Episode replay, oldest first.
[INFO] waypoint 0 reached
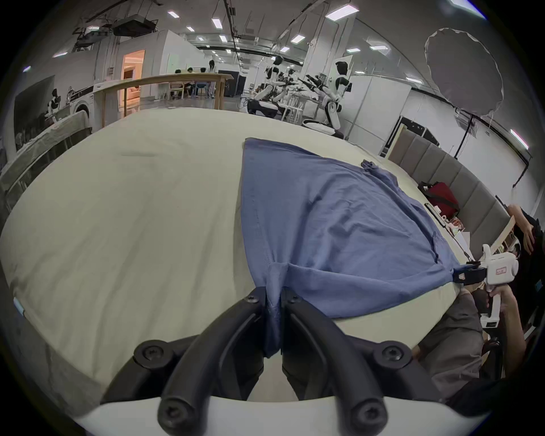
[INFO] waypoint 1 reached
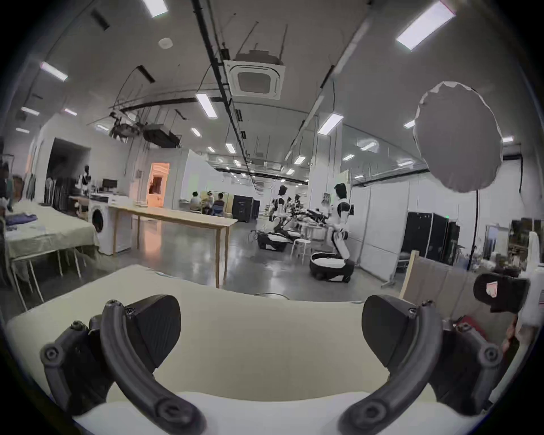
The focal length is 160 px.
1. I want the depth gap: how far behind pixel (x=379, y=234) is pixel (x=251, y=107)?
approximately 124.0 inches
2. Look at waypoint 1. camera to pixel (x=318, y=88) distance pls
approximately 157.8 inches
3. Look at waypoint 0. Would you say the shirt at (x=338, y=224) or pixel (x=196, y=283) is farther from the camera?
the shirt at (x=338, y=224)
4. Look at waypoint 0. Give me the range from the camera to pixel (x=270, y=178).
approximately 11.1 inches
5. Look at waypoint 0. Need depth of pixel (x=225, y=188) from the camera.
approximately 9.6 inches
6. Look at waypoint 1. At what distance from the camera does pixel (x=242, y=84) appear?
approximately 93.3 inches
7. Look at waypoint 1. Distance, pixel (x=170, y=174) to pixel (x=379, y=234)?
approximately 299.7 inches
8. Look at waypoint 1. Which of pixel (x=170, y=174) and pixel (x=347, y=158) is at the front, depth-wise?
pixel (x=170, y=174)
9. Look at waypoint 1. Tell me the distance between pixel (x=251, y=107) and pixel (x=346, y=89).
approximately 152.2 inches
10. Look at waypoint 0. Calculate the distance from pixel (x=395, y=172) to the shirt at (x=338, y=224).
approximately 36.5 inches
